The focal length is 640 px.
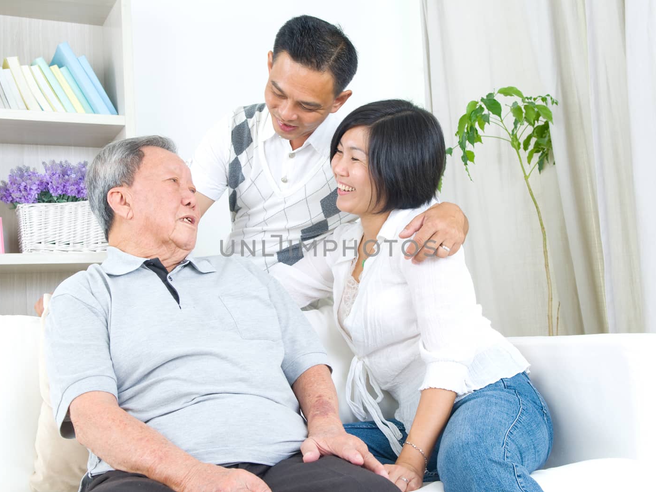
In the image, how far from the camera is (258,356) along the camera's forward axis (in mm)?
1223

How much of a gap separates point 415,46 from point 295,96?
6.16 ft

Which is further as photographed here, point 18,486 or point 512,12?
point 512,12

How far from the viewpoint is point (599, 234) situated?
2.24 metres

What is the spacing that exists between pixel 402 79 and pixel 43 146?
1757 mm

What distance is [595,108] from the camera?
2.10 meters

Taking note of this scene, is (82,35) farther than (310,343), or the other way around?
(82,35)

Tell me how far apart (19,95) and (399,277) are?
1706 mm

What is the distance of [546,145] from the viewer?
7.89ft

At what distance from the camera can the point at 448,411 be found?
130cm

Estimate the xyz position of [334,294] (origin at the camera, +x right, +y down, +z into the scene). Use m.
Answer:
(0.02, 0.12, 1.61)

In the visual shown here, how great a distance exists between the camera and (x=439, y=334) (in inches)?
51.5

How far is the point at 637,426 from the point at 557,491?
25cm

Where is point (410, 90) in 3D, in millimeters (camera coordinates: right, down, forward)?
(425, -803, 3321)

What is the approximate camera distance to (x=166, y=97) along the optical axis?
2.81 meters

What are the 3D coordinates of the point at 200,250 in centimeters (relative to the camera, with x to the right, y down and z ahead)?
(-56, 2, 282)

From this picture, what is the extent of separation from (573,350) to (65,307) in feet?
3.36

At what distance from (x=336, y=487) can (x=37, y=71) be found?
2.03 m

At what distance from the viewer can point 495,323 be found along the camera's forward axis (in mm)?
2773

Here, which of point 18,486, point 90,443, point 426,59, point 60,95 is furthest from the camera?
point 426,59

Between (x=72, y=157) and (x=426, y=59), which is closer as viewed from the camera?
(x=72, y=157)

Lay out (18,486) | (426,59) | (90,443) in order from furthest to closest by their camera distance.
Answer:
1. (426,59)
2. (18,486)
3. (90,443)

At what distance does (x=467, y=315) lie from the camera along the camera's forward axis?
134 centimetres
